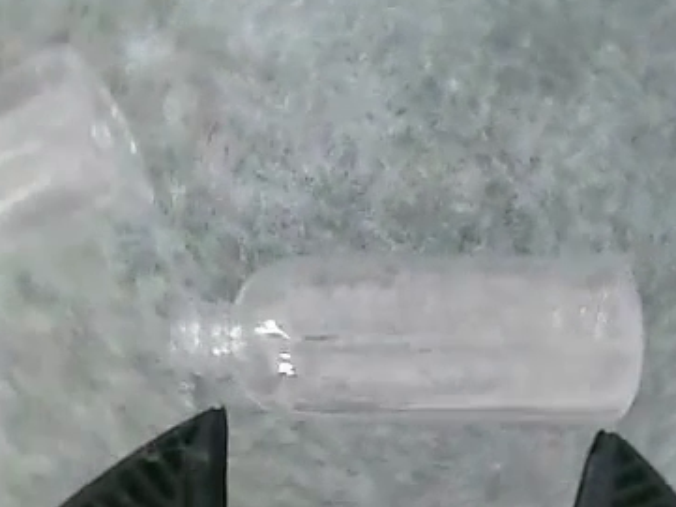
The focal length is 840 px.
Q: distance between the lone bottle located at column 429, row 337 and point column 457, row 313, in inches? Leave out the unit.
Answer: 0.4
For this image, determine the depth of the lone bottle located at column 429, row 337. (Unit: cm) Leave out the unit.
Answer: 23.6
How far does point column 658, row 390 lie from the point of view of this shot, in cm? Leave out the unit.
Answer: 24.3
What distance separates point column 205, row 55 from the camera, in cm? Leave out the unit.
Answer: 21.7
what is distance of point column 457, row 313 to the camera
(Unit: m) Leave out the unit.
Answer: 0.235
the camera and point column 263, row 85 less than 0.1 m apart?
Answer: no
